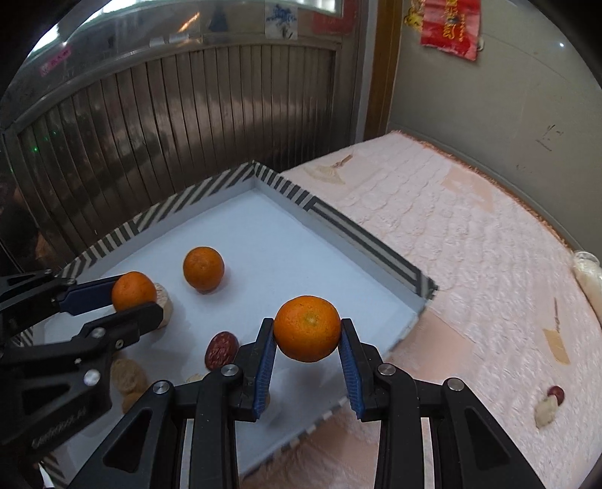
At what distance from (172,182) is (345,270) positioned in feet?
1.012

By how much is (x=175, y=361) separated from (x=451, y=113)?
76.0 centimetres

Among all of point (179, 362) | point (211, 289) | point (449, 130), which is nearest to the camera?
point (179, 362)

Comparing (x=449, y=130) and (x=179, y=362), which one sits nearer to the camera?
(x=179, y=362)

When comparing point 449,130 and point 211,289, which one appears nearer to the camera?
point 211,289

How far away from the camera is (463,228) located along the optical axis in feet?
0.788

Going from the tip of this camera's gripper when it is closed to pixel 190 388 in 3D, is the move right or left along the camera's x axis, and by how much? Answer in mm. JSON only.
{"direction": "left", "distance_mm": 43}

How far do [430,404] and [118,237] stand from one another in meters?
0.261

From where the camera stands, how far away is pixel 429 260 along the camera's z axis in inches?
8.03

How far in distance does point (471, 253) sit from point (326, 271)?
17.7 centimetres

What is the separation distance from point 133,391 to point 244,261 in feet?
0.449

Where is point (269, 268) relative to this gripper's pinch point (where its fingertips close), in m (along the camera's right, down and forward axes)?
(-0.028, -0.035, 0.060)

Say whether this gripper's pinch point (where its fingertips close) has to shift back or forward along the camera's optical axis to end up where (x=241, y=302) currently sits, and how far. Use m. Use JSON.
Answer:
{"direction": "forward", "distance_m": 0.039}

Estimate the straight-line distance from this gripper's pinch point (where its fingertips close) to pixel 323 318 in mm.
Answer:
27

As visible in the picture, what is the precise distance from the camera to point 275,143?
0.427 meters

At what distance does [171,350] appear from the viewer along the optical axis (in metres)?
0.140

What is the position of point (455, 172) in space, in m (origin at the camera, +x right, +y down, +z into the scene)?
(0.296, -0.184, 0.351)

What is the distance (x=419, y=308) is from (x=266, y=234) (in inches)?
5.79

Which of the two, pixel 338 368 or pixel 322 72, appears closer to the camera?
pixel 338 368

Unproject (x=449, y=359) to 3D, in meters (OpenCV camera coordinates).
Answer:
(0.112, 0.070, 0.141)

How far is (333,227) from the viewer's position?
0.641 feet

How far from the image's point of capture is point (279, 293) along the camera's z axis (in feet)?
0.573

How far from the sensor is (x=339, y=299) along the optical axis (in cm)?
17.2

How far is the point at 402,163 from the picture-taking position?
0.346m

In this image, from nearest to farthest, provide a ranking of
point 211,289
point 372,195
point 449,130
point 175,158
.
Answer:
point 211,289
point 372,195
point 175,158
point 449,130

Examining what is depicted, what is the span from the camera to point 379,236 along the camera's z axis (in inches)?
8.68

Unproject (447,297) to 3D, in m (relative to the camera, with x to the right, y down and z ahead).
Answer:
(0.130, 0.027, 0.177)
